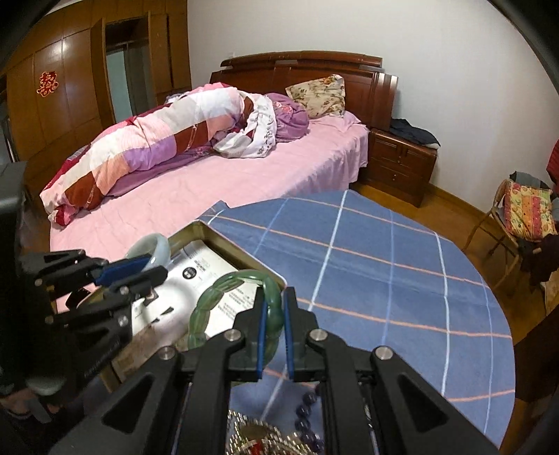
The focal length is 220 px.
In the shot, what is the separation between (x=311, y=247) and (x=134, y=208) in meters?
0.646

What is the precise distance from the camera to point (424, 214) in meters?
1.311

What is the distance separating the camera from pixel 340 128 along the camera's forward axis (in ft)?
4.056

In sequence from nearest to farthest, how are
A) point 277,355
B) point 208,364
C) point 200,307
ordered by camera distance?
1. point 208,364
2. point 200,307
3. point 277,355

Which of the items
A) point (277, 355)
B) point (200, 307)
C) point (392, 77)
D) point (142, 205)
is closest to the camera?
point (200, 307)

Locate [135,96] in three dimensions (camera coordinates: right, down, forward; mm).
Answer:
(-1992, -2069, 2112)

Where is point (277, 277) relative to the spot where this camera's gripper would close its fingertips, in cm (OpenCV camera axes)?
(0.3, 0.0, 7.5)

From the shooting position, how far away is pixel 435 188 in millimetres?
1473

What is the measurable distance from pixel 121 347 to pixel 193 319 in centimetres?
5.0

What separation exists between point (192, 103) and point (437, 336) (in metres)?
1.026

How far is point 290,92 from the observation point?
146.1 cm

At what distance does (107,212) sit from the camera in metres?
0.627

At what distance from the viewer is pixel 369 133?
1306 millimetres

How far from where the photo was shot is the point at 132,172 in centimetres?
71.2

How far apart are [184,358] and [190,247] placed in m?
0.219

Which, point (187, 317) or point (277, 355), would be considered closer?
point (277, 355)

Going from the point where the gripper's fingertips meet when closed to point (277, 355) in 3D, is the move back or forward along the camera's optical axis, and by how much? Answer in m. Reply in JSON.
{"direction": "forward", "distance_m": 0.061}

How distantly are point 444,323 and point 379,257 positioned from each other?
13.2cm

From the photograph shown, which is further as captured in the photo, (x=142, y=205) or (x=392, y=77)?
(x=392, y=77)

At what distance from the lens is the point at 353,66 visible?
1202 millimetres

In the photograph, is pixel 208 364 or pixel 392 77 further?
pixel 392 77

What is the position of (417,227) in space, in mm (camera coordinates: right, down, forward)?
(247, -20, 307)

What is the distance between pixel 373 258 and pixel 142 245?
28.4cm

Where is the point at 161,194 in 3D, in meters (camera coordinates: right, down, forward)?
(-0.396, -0.158, 0.676)

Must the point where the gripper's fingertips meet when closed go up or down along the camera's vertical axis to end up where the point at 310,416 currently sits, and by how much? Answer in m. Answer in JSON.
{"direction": "down", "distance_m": 0.123}

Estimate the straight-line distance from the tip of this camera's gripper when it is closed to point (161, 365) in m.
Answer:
0.082

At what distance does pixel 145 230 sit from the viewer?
0.544 m
